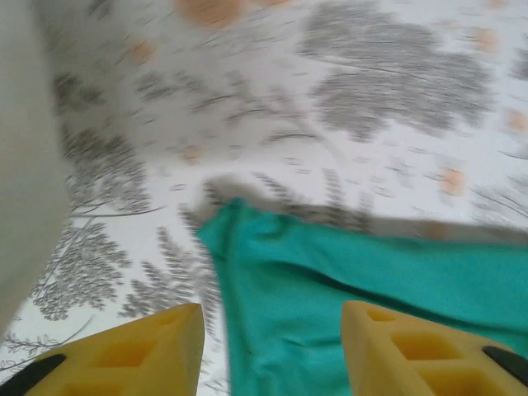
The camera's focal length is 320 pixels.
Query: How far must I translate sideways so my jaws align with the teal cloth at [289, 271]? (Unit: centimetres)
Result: right: 1.1 cm
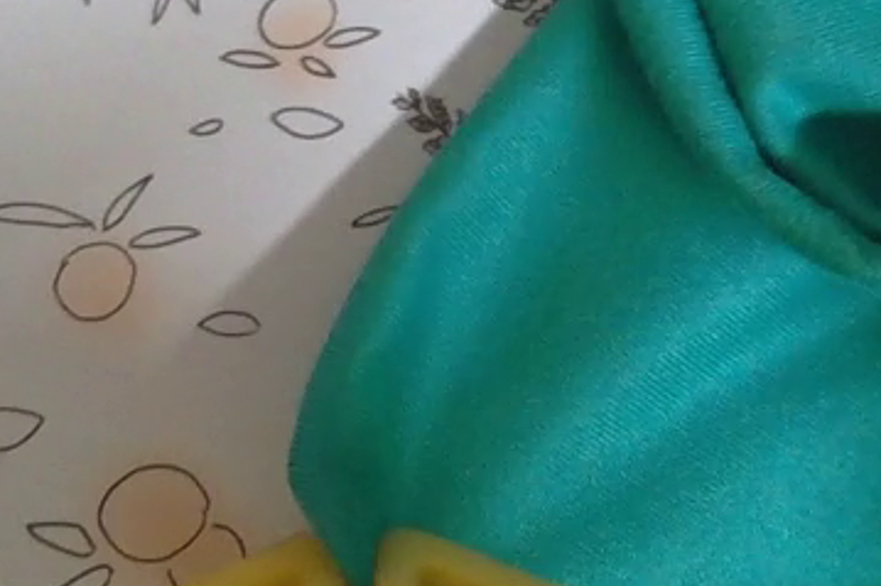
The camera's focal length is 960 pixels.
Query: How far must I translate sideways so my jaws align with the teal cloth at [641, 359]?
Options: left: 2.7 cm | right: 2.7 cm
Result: right: 2.7 cm
